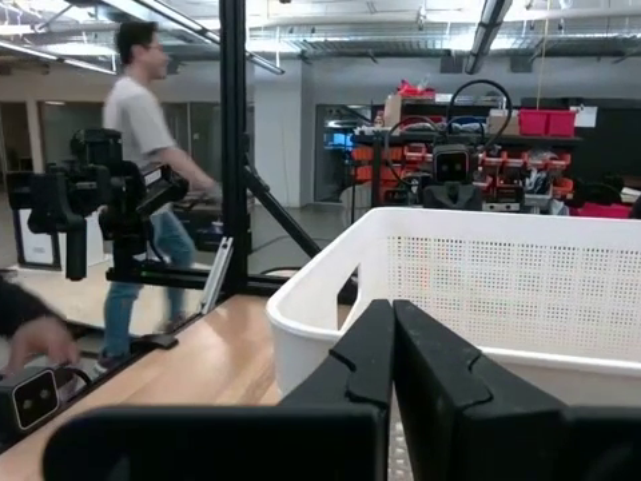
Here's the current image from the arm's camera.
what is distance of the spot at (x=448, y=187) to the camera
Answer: 56.1 cm
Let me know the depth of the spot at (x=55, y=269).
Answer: 297.6 cm
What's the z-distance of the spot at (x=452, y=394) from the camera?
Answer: 5.9 cm
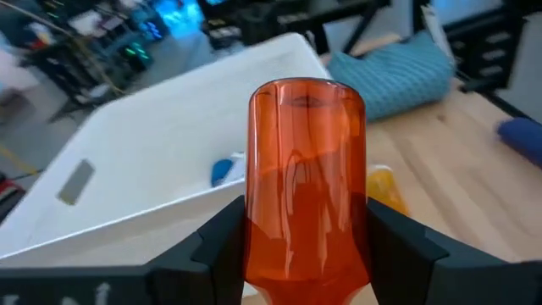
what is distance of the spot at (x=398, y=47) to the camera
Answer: 61.8 cm
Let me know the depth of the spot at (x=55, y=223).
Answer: 32.1 cm
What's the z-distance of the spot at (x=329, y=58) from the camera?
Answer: 68.8 cm
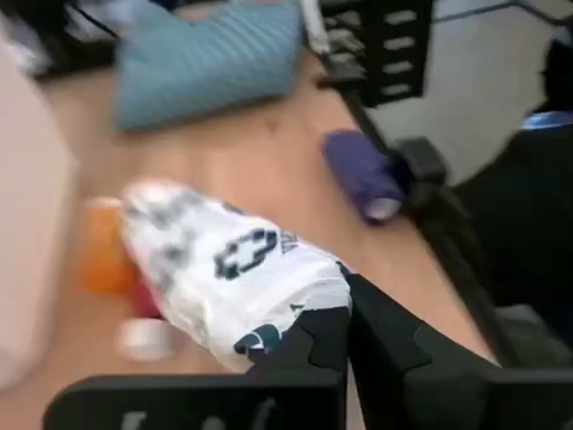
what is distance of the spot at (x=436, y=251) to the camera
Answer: 29.5 cm
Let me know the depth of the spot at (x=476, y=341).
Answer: 24.6 cm
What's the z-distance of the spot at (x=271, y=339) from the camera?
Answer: 9.4 cm
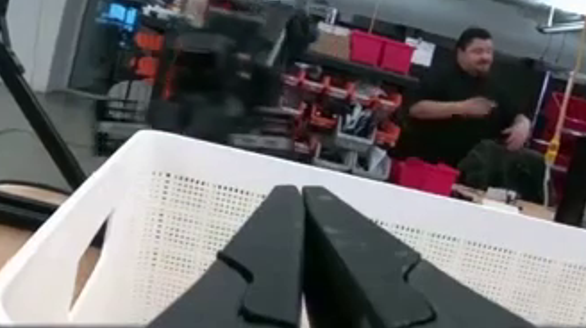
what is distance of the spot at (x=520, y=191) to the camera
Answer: 275.7 cm
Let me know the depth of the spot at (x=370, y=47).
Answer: 220.1 cm
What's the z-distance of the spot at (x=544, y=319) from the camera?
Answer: 42.1 cm
